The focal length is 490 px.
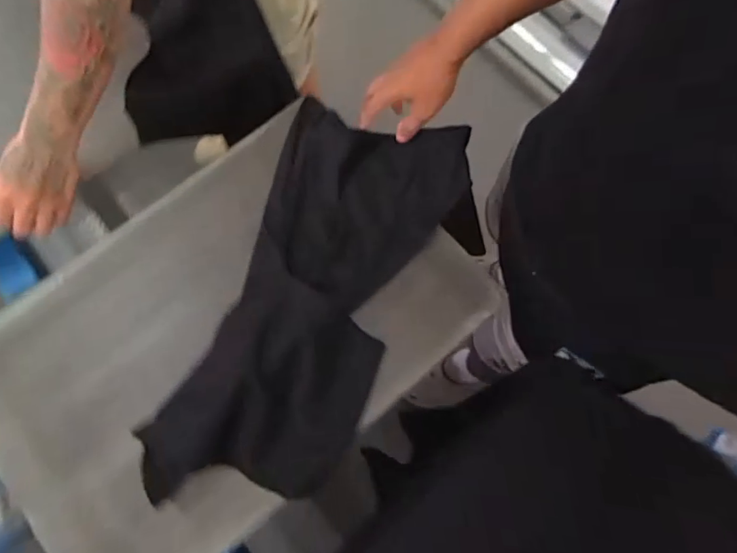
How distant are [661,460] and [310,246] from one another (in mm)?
486

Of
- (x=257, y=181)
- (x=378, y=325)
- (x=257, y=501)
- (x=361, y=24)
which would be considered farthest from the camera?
(x=361, y=24)

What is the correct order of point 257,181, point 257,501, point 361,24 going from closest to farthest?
point 257,501, point 257,181, point 361,24

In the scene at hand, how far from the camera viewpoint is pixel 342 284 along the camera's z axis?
0.622m

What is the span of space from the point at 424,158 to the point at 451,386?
0.817 meters

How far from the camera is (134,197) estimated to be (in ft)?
4.948

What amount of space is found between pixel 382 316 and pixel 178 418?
0.271 meters

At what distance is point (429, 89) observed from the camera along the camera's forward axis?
1.888 feet

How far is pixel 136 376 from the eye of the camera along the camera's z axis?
58.0cm

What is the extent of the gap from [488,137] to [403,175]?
1427mm

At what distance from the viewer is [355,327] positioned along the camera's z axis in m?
0.612

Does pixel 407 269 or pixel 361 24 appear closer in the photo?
pixel 407 269

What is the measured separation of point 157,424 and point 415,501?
1.235ft

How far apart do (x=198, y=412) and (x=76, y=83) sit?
0.399 metres

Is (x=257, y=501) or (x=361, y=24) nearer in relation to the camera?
(x=257, y=501)

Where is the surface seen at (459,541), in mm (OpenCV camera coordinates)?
(114, 336, 628)

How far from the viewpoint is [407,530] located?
25.40 inches

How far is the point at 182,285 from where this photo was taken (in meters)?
0.621

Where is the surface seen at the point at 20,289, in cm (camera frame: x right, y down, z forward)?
(-48.8, 1.8, 64.2)

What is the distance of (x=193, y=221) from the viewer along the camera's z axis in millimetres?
652

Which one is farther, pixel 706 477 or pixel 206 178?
pixel 206 178

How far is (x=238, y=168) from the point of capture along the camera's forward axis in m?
0.684

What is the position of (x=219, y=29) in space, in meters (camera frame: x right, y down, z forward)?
(-0.227, -0.377, 0.724)
